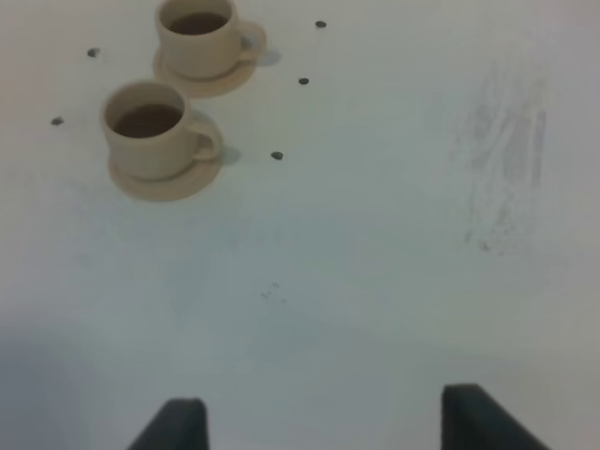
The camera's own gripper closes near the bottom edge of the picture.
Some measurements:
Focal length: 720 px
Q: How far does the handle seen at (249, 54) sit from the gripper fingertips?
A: 43cm
